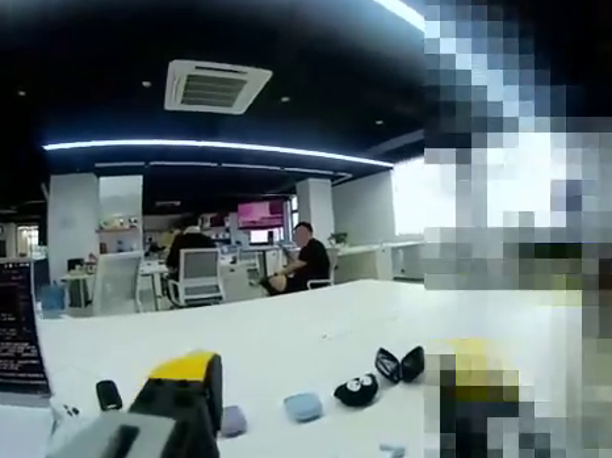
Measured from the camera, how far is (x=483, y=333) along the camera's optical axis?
1.749ft

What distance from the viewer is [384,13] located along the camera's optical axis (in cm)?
161.1

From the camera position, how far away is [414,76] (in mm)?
2505

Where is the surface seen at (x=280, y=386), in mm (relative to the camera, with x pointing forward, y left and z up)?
(449, 52, -288)

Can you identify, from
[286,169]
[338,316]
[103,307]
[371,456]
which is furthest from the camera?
[286,169]

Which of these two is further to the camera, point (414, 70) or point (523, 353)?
point (414, 70)

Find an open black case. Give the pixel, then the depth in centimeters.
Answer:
[399, 364], 44.1 centimeters

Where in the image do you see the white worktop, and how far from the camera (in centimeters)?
(296, 335), 73.6 centimeters

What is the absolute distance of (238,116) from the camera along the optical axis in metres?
3.214

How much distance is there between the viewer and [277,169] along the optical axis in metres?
6.035

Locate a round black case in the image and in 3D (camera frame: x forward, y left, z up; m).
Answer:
[356, 390], at (0.368, -0.073, -0.248)

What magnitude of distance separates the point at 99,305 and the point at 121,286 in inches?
10.00

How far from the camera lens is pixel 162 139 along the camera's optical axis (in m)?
3.337

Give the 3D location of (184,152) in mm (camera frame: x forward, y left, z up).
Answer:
(4401, 2141, 1315)

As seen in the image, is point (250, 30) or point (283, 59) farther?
point (283, 59)

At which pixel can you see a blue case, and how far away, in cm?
(302, 406), 35.0 cm

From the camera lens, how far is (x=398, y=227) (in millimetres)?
5598

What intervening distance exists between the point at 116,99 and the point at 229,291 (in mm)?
2538

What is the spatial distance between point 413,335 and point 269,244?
2935mm

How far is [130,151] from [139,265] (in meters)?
3.448

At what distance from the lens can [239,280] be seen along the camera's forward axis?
10.765 feet
